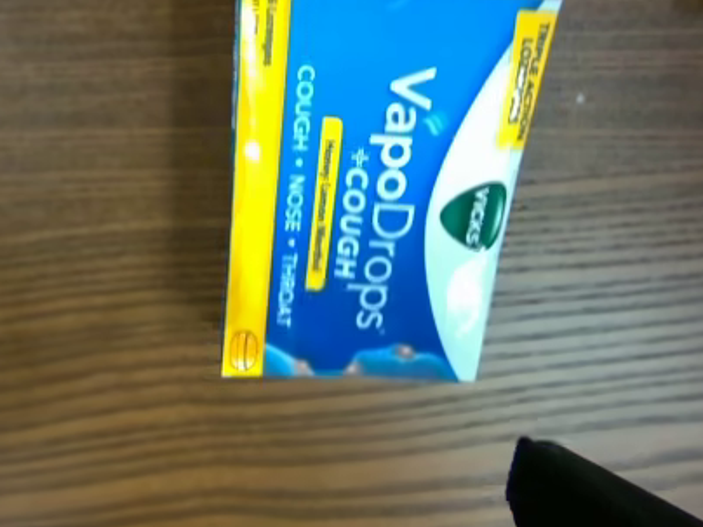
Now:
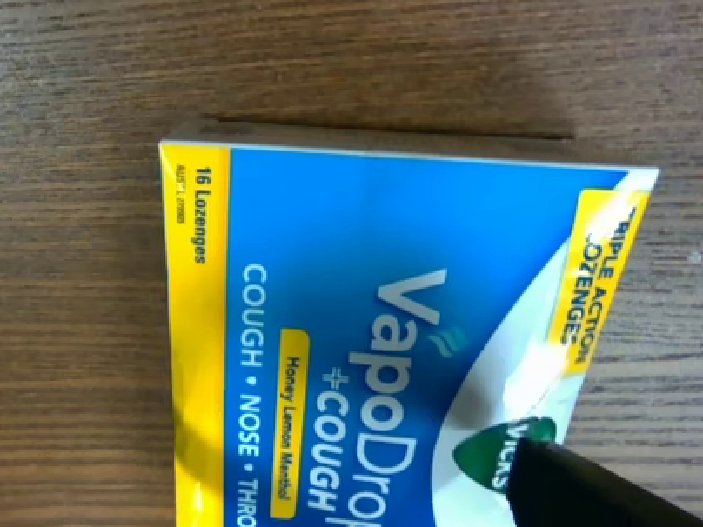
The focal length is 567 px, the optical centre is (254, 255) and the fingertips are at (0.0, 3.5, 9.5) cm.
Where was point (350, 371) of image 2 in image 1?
[370, 150]
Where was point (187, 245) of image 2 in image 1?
[259, 51]
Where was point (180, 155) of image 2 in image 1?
out of view
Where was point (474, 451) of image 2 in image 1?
[453, 212]
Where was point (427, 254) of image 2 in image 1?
[422, 57]
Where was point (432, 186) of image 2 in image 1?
[425, 4]
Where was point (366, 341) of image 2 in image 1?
[381, 125]
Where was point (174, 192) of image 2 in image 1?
[251, 9]
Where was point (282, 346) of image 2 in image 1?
[323, 132]
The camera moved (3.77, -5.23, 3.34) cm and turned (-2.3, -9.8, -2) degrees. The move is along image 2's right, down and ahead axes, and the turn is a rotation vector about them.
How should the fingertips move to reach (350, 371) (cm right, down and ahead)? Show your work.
Match in image 1: (370, 150)
Lens distortion: small
Corrected for the turn = (370, 150) rotated by (2.3, 9.8, 2) degrees = (482, 126)
Parallax in y = 126 - 371 = -245 px
Pixels from centre = 126 - 255 = -129 px
Depth = (focal length · move down - pixels from centre · move ahead) / parallax = (567 · (-5.23) - (-129) · 3.34) / (-245) = (-2965.41 - (-430.86)) / (-245) = -2534.55 / (-245) = 10.3 cm
Right of the camera = (x - centre x) · depth / focal length = (350 - 254) · 10.3 / 567 = 1.7 cm
Down from the camera = (y - centre y) · depth / focal length = (371 - 255) · 10.3 / 567 = 2.1 cm
Offset = (right, down, depth) - fingertips = (1.7, 2.1, 10.3) - (0.0, 3.5, 9.5) = (1.7, -1.4, 0.8) cm
If I closed now, would that point be between the fingertips? maybe
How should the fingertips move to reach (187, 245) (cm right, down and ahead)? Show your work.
Match in image 1: (259, 51)
Lens distortion: small
Corrected for the turn = (259, 51) rotated by (2.3, 9.8, 2) degrees = (366, 23)
Parallax in y = 23 - 245 = -222 px
Pixels from centre = 23 - 255 = -232 px
Depth = (focal length · move down - pixels from centre · move ahead) / parallax = (567 · (-5.23) - (-232) · 3.34) / (-222) = (-2965.41 - (-774.88)) / (-222) = -2190.53 / (-222) = 9.9 cm
Right of the camera = (x - centre x) · depth / focal length = (187 - 254) · 9.9 / 567 = -1.2 cm
Down from the camera = (y - centre y) · depth / focal length = (245 - 255) · 9.9 / 567 = -0.2 cm
Offset = (right, down, depth) - fingertips = (-1.2, -0.2, 9.9) - (0.0, 3.5, 9.5) = (-1.2, -3.7, 0.4) cm
If I closed now, would that point be between the fingertips? no
